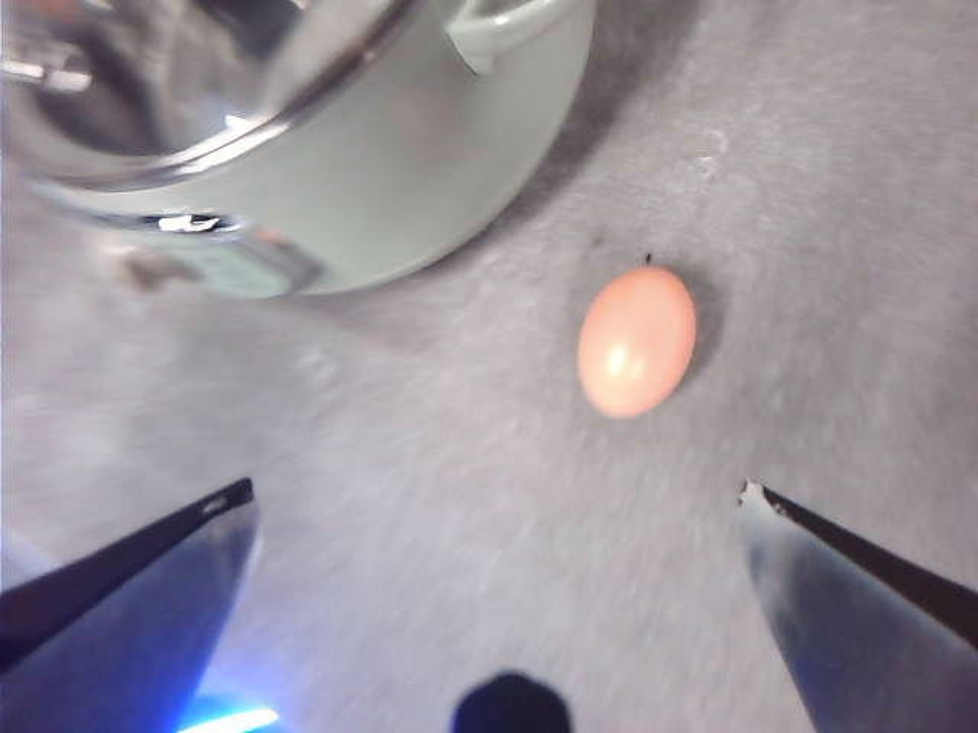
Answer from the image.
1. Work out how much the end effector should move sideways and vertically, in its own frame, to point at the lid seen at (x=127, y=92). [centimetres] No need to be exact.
It's 17 centimetres left and 7 centimetres up.
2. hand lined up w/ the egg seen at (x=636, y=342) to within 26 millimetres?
No.
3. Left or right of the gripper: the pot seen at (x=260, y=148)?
Left.
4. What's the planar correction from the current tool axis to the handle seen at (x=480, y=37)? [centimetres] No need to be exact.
1 centimetre left, 9 centimetres up.
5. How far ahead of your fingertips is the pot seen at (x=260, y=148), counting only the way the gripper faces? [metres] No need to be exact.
0.10 metres.
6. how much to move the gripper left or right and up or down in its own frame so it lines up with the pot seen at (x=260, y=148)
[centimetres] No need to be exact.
The gripper should go 7 centimetres left and 6 centimetres up.
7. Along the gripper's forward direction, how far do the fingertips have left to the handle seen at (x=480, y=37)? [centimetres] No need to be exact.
12 centimetres.
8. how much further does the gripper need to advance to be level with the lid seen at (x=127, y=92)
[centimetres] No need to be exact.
22 centimetres.
